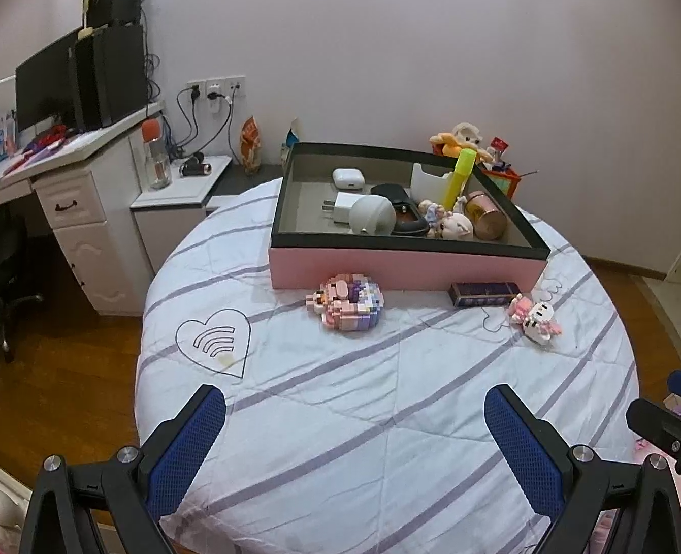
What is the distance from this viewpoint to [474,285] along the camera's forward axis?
0.960ft

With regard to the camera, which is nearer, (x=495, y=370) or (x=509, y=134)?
(x=495, y=370)

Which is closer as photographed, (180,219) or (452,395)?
(452,395)

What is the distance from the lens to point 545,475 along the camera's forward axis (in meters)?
0.057

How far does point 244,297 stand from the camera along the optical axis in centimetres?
27.1

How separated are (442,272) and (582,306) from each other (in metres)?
0.205

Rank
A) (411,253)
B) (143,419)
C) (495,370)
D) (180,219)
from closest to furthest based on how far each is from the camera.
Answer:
(143,419)
(495,370)
(411,253)
(180,219)

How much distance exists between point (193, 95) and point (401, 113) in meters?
0.852

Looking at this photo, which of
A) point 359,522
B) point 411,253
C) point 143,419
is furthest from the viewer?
point 411,253

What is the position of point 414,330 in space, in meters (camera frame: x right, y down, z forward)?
(0.064, 0.046, 0.262)

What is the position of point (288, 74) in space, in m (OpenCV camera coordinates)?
(-0.207, -0.783, 1.018)

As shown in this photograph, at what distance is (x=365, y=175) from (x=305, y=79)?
0.863 metres

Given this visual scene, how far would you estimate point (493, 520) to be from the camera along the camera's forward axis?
139 millimetres

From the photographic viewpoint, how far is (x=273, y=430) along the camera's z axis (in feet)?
0.610

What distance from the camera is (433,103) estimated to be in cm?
109.9

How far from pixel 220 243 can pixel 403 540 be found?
0.319 m

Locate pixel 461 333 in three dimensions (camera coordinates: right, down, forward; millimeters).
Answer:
(108, 50, 262)

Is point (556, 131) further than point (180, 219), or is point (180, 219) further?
point (556, 131)

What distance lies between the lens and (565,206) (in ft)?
4.575

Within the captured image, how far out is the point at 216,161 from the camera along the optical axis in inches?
45.86

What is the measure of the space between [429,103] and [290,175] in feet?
3.297

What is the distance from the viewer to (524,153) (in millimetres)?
1219

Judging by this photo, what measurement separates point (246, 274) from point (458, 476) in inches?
9.88
